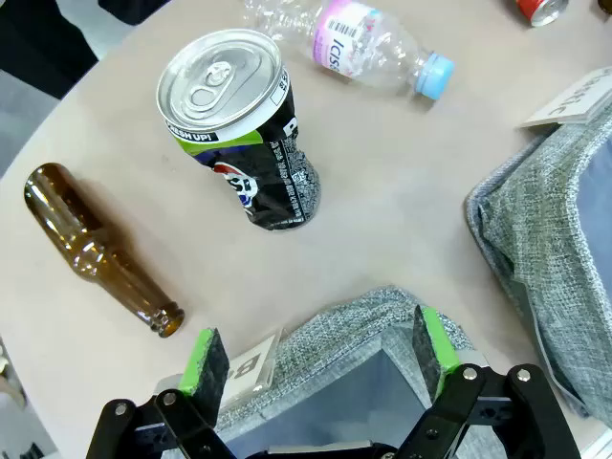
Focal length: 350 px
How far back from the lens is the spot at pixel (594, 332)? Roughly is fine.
12 centimeters

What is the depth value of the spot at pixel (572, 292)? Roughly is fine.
13 centimeters

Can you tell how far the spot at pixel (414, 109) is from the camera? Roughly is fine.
24 centimeters

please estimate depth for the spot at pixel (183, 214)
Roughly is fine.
26 centimeters

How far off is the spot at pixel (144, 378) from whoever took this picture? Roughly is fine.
25 centimeters

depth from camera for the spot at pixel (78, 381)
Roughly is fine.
27 centimeters

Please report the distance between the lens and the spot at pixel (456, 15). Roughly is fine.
24 centimeters

